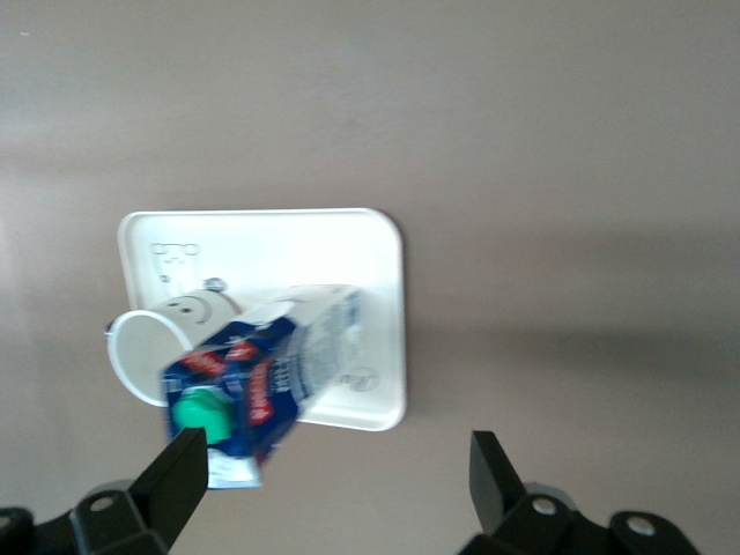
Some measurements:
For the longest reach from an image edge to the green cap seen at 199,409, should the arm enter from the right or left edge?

right

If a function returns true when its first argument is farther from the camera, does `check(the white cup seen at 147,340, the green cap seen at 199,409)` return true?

yes

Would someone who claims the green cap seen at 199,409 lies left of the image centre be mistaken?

no

